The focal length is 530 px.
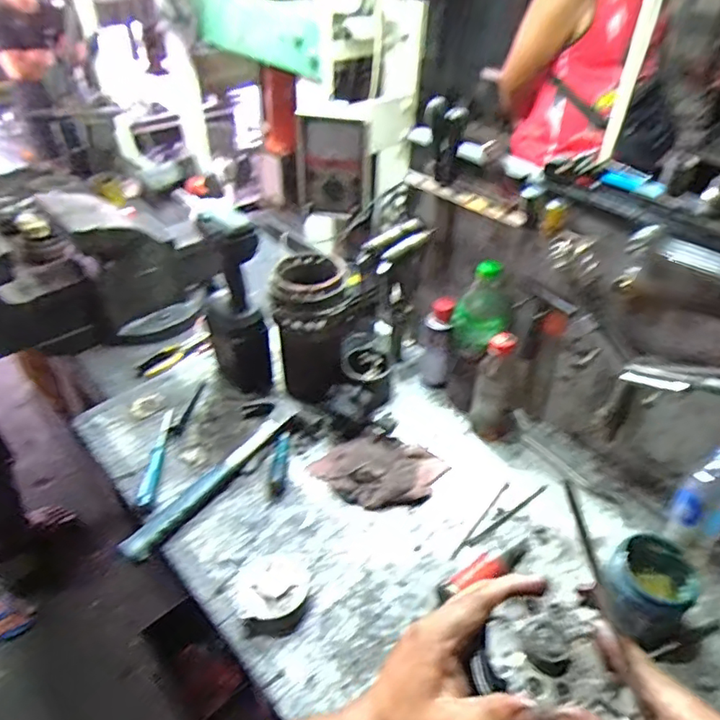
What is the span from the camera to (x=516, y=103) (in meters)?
1.748

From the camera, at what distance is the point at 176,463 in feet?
2.712

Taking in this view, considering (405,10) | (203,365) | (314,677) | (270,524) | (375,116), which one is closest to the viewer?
(314,677)

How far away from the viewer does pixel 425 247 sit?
87.3cm

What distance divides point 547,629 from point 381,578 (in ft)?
1.269

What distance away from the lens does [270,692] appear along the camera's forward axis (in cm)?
59.7

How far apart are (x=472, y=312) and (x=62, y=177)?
138.4 centimetres

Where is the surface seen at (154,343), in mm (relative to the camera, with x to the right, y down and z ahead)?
(-416, -34, 1083)

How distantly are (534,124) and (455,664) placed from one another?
1.750 meters

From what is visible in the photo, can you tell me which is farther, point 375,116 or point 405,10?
point 375,116

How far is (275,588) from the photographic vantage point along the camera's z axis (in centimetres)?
64.2

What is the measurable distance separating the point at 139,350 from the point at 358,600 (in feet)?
2.204

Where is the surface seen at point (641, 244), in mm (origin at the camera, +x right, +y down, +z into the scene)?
(321, -132, 608)

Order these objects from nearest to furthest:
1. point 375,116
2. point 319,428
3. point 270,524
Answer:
point 270,524
point 319,428
point 375,116

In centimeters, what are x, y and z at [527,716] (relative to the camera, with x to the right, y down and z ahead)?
(9.7, 20.6, 30.9)

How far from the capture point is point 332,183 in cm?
92.6

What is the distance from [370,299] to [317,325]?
11.4 centimetres

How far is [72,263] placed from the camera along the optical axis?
1.075 metres

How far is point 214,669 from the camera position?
1154 millimetres

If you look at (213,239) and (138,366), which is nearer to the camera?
(213,239)

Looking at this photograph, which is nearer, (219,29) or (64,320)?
(64,320)

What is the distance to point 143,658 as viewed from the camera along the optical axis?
1.495 meters

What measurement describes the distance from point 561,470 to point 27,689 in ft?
4.859
